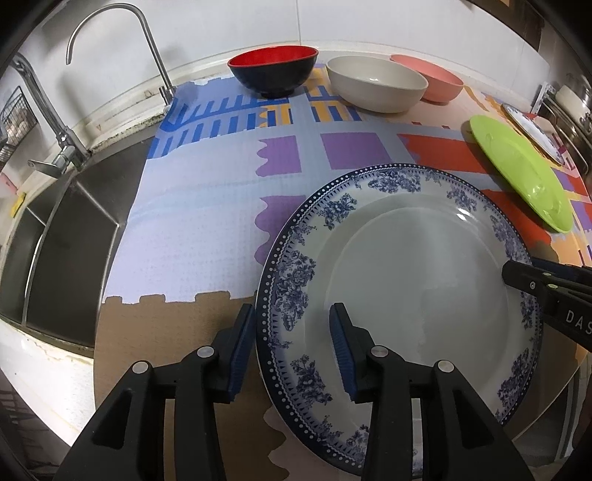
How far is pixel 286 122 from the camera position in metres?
0.23

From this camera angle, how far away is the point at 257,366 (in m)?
0.12

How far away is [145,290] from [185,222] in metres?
0.07

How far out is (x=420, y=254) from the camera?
0.14 meters

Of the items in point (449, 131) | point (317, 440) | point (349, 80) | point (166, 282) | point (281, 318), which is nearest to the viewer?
point (317, 440)

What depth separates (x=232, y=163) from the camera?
0.660 ft

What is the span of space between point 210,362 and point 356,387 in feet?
0.17

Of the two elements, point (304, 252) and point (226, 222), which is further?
point (226, 222)

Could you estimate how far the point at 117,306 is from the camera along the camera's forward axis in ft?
0.47

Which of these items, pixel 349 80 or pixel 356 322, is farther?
pixel 349 80

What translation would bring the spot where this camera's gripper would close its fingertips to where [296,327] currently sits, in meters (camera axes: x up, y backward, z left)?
(-0.006, 0.012, -0.002)

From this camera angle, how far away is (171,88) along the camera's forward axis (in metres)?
0.25

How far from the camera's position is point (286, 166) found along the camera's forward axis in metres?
0.19

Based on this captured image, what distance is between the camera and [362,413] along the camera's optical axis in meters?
0.09

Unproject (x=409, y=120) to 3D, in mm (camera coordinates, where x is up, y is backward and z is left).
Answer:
(166, -225, -147)

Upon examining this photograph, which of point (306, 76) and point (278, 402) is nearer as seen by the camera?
point (278, 402)

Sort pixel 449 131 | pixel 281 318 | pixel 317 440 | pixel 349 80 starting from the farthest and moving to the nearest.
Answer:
pixel 449 131 > pixel 349 80 > pixel 281 318 > pixel 317 440

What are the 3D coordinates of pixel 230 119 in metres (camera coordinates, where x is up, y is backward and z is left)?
(0.166, -0.243, 0.079)

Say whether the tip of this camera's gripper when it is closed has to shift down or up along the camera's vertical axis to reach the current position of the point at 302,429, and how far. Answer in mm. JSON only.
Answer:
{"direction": "down", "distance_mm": 48}

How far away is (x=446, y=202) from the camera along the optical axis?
5.71 inches

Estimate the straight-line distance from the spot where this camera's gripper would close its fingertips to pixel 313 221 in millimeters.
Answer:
56

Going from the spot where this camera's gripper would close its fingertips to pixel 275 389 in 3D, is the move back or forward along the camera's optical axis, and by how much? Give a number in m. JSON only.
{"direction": "back", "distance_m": 0.035}

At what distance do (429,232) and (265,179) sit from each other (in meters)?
0.14

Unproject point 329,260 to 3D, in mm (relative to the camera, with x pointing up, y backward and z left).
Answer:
(-6, -138, -22)

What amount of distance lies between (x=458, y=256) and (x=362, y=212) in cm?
7.9

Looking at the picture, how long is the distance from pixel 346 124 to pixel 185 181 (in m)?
0.18

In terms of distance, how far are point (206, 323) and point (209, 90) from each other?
0.37 metres
